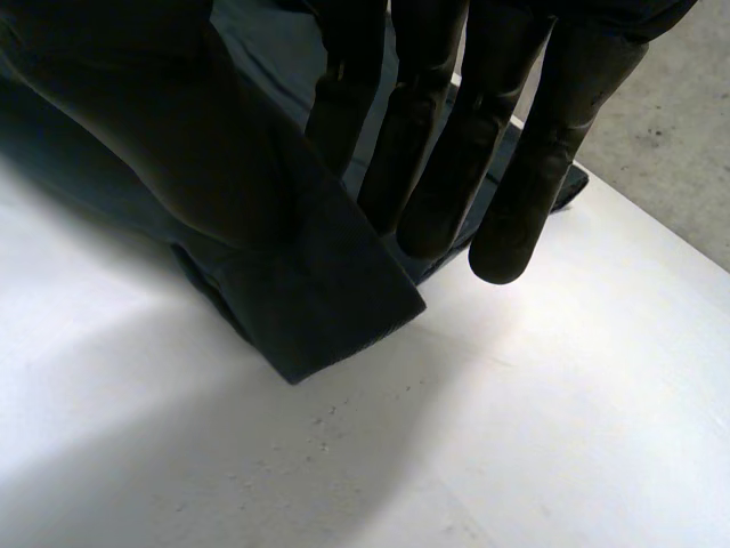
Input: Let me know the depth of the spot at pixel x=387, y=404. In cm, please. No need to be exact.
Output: ~15 cm.
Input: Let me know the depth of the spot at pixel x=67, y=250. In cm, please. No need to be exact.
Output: ~14 cm.
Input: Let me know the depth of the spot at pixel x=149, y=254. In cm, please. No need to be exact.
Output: ~15 cm.
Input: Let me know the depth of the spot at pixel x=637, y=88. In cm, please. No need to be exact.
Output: ~53 cm.
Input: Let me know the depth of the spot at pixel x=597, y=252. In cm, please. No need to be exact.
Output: ~35 cm.
